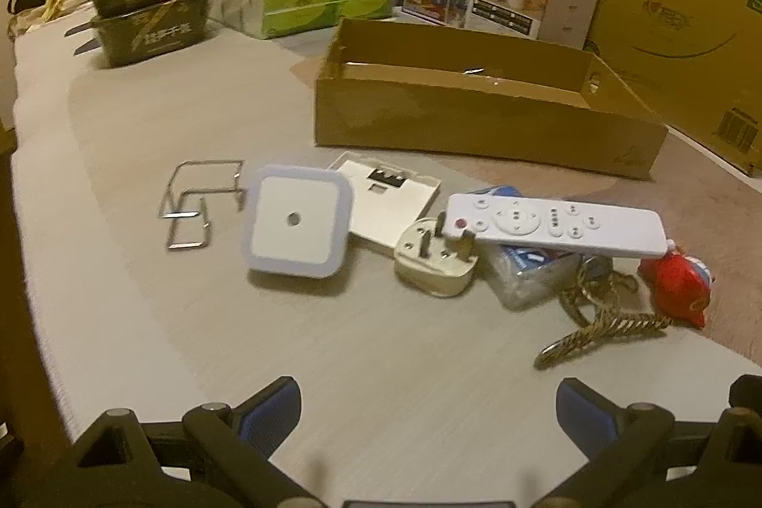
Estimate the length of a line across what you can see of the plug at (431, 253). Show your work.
True size ≈ 5.2 cm
Endpoints: (403, 233), (470, 280)
Size in the image = sqrt((470 - 403)^2 + (280 - 233)^2) = 82 px
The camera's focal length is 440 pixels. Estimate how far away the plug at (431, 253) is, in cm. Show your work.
Depth = focal length * true size / size in the image = 440 * 5.2 / 82 = 27.9 cm
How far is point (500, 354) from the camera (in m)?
0.25
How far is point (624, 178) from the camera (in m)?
0.42
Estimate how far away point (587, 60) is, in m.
0.52
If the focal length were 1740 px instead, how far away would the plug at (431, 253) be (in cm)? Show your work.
Depth = focal length * true size / size in the image = 1740 * 5.2 / 82 = 110.3 cm
